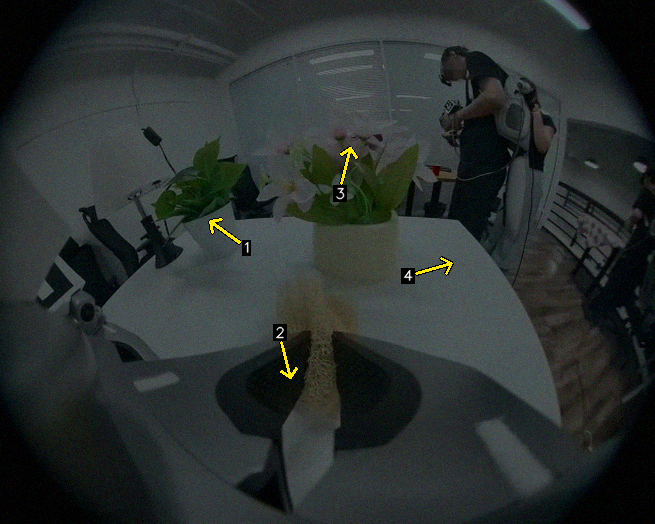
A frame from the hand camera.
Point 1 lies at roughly 23.0 cm from the camera.
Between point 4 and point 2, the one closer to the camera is point 2.
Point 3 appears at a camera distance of 13.9 cm.
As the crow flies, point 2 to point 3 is 20.0 cm.
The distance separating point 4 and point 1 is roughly 40.4 cm.
